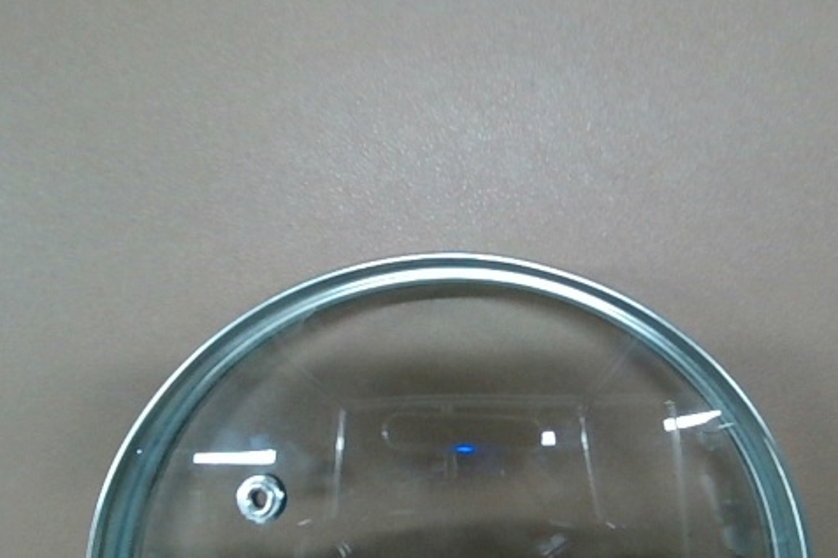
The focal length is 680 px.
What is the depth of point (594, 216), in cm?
17.8
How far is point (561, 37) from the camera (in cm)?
17.5
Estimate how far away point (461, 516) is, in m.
0.177
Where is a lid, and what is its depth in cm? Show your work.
Location: (461, 420)
Edges: (117, 453), (780, 458)
Size in the image = sqrt((780 - 117)**2 + (458 - 453)**2) = 663 px
True size ~ 17.0 cm
Depth = focal length * true size / size in the image = 680 * 17.0 / 663 = 17.4 cm
